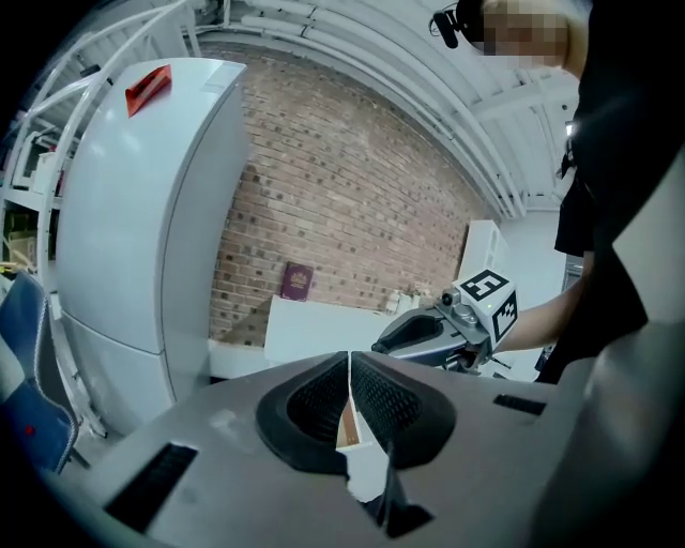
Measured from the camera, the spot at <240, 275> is 0.83 m away.
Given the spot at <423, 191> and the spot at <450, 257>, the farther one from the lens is the spot at <450, 257>.
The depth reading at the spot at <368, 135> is 0.96 m.
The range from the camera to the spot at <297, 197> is 0.87 m.
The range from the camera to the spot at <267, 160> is 0.76 m.
